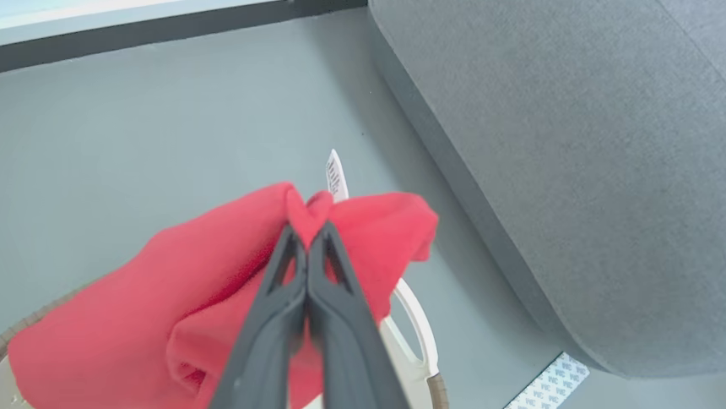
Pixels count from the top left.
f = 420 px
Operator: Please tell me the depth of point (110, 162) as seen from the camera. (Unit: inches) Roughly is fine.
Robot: 16
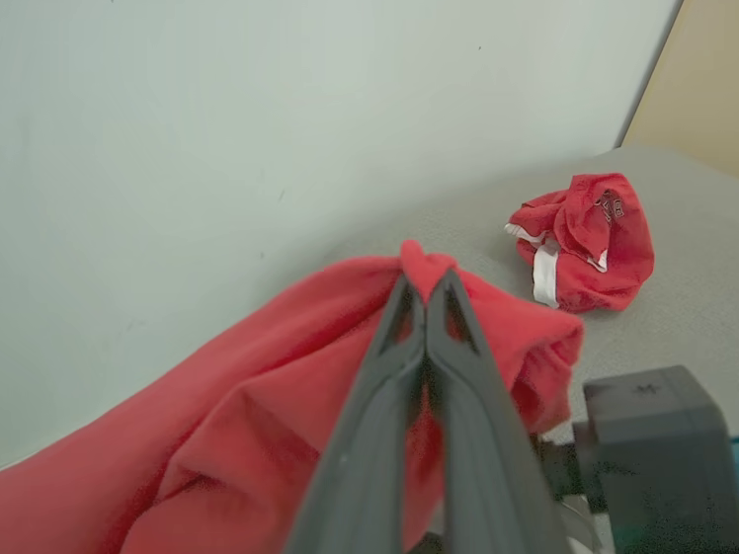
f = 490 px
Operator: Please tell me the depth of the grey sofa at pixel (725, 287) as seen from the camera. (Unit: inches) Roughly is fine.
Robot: 24
